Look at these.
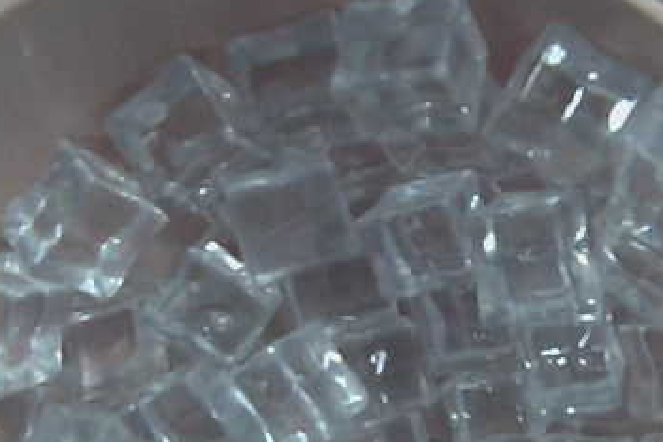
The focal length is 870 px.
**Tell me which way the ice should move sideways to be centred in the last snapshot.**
right

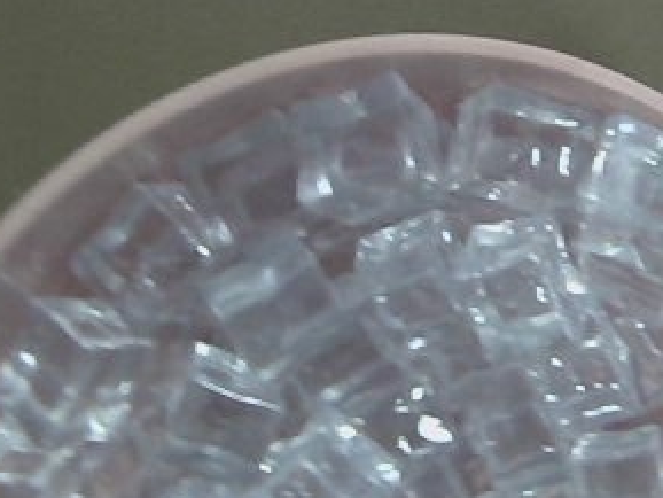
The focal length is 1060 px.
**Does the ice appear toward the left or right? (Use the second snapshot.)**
right

